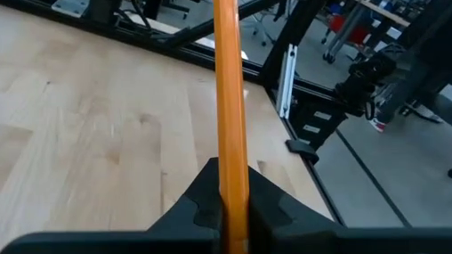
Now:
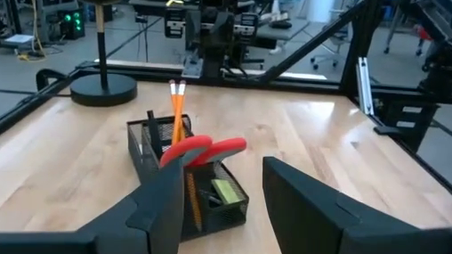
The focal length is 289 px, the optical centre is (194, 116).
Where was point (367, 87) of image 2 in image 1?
[289, 83]
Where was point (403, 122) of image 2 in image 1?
[310, 126]
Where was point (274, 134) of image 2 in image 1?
[161, 135]
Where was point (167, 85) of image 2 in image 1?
[21, 15]
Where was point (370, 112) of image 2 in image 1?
[285, 115]
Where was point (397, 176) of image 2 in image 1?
hidden
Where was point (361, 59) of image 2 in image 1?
[292, 47]
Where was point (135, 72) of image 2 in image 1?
out of view
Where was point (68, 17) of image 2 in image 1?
out of view
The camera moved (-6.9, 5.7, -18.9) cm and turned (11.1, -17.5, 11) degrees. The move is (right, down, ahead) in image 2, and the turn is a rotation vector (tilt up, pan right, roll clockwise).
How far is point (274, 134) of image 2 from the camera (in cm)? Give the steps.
Match in image 1: (161, 135)
Lens distortion: small
Without the rotation = (161, 135) rotated by (-11.1, 17.5, -11) degrees = (260, 191)
Disparity in y = 191 - 134 = 57 px
Pixels from centre = 191 - 116 = 75 px
Depth = (focal length * move down - pixels from centre * move ahead) / disparity = (289 * 5.7 - 75 * (-18.9)) / 57 = (1647.3 - (-1417.5)) / 57 = 3064.8 / 57 = 53.8 cm
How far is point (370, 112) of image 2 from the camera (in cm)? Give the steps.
Match in image 1: (285, 115)
Lens distortion: small
Without the rotation = (285, 115) rotated by (-11.1, 17.5, -11) degrees = (402, 146)
Disparity in y = 146 - 112 = 34 px
Pixels from centre = 146 - 116 = 30 px
Depth = (focal length * move down - pixels from centre * move ahead) / disparity = (289 * 5.7 - 30 * (-18.9)) / 34 = (1647.3 - (-567)) / 34 = 2214.3 / 34 = 65.1 cm
